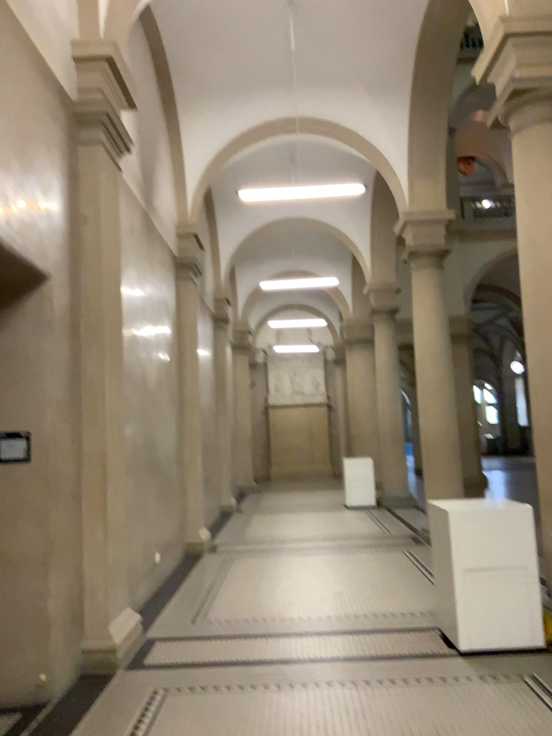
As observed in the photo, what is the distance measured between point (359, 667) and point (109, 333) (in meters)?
3.01

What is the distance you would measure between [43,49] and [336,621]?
4.62m

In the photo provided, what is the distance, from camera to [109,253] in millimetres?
4945

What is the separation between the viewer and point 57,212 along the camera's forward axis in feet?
14.1

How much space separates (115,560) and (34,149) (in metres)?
3.01

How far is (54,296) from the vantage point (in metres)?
4.18

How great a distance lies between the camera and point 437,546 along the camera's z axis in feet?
14.8

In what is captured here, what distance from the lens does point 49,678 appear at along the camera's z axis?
3883 mm

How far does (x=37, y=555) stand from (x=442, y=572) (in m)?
2.79

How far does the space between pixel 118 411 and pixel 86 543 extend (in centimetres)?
102

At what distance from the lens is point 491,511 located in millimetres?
4434

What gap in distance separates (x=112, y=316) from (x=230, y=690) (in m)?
2.81

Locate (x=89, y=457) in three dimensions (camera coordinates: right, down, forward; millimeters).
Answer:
(-1386, 673, 4539)

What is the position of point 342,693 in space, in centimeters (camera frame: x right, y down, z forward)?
(39, 196, 369)

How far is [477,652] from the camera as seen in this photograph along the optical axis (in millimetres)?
4211

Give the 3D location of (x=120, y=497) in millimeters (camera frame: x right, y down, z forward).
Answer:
(-1237, 1040, 4871)

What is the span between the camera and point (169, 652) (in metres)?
4.38

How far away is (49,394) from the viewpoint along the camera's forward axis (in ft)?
13.4
